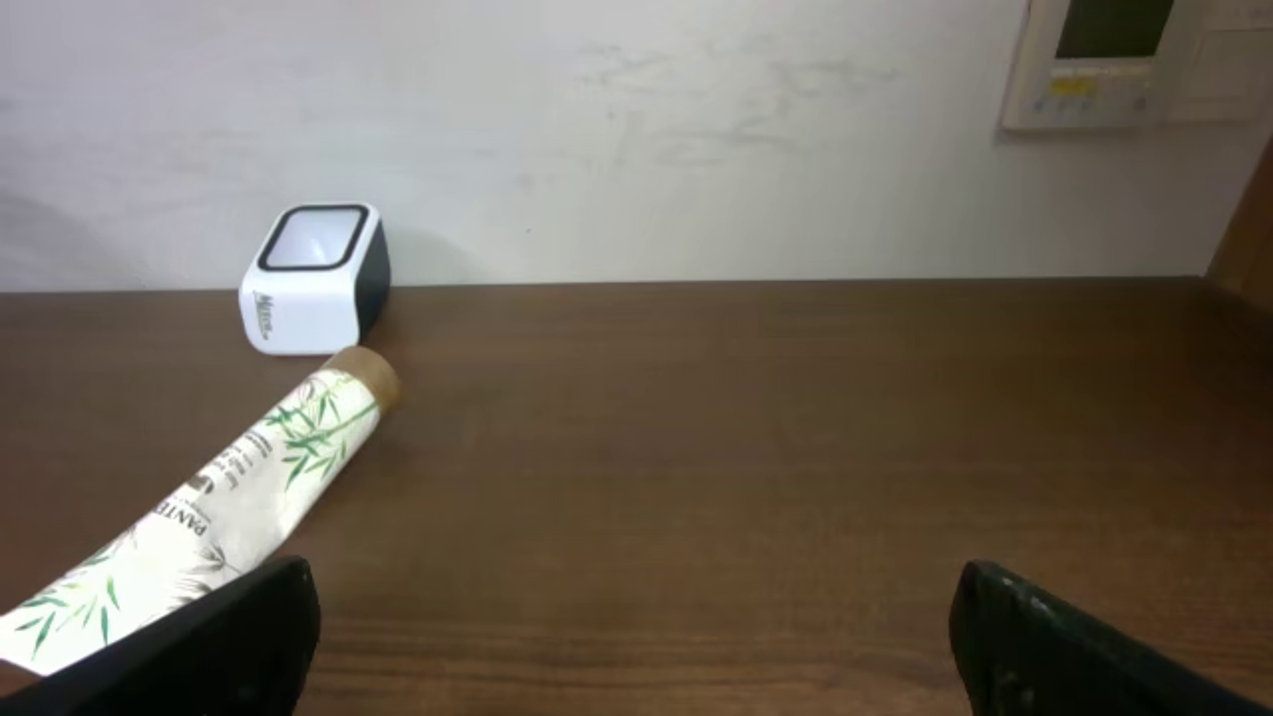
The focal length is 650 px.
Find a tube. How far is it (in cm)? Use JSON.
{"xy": [219, 526], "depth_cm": 29.4}
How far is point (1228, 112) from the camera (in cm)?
55.3
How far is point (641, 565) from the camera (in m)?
0.318
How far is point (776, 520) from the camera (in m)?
0.345
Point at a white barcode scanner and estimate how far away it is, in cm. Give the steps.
Position in the image: (315, 281)
Edge pixels: (242, 283), (389, 276)
Size in the image = √((389 − 242)² + (283 − 276)²) = 147 px
True size ≈ 11.7 cm
Distance from the camera = focal length × true size / size in the image = 650 × 11.7 / 147 = 51.7 cm
